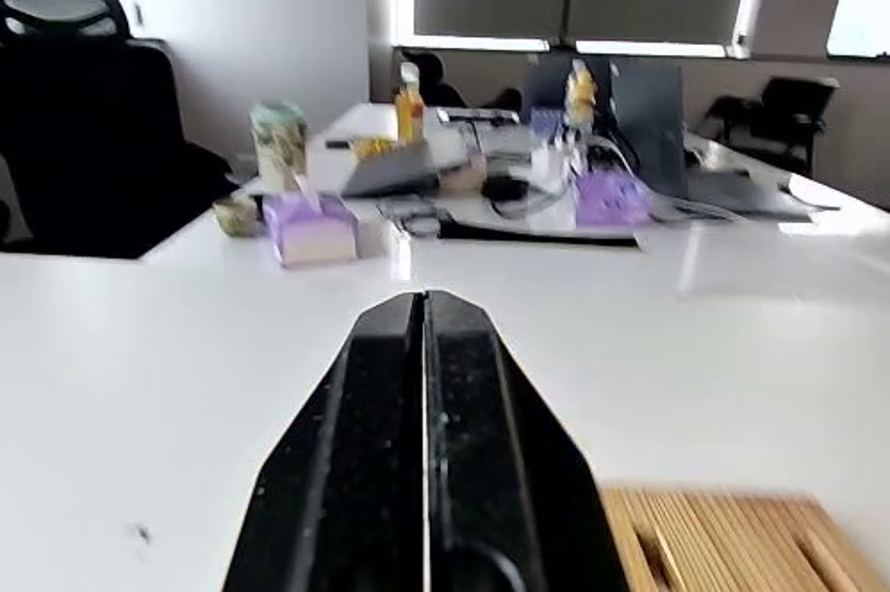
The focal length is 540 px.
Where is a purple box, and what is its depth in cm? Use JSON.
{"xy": [309, 232], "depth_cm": 65.0}
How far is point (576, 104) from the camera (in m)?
1.451
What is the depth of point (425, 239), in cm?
76.9
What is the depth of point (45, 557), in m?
0.285
